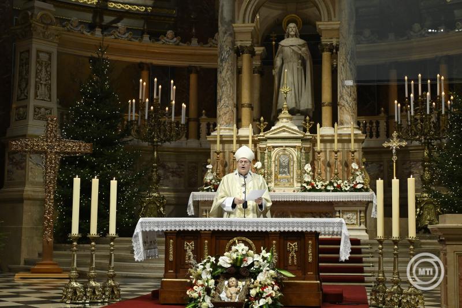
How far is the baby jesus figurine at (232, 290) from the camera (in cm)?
657.0
